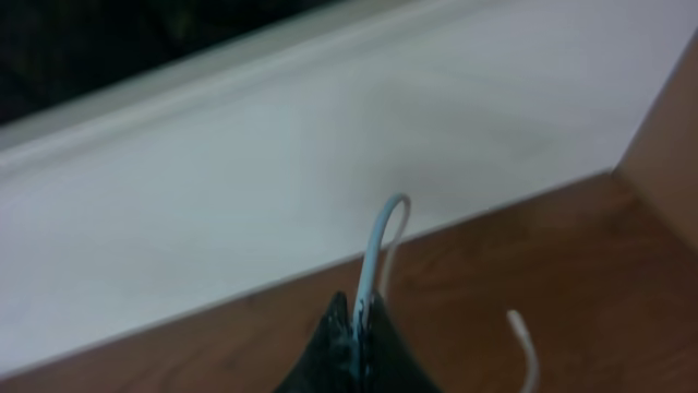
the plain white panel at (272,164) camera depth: 40.9 cm
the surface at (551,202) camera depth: 58.8 cm
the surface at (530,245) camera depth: 55.3 cm
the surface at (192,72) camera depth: 34.3 cm
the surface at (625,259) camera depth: 50.8 cm
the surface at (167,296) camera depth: 55.8 cm
